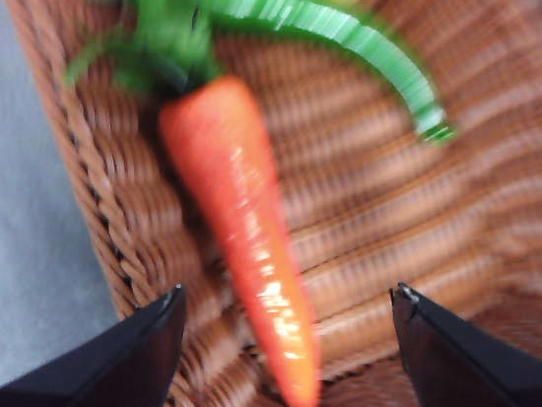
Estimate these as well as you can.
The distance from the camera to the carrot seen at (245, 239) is 18.5 cm.
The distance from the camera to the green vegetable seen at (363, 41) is 21.7 cm.
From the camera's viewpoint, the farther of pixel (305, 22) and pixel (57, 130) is pixel (305, 22).
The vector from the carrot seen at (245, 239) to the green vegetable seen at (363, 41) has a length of 11.3 cm.
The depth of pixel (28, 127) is 23.1 cm.
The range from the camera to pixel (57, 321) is 21.3 cm.
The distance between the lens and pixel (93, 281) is 21.7 cm.
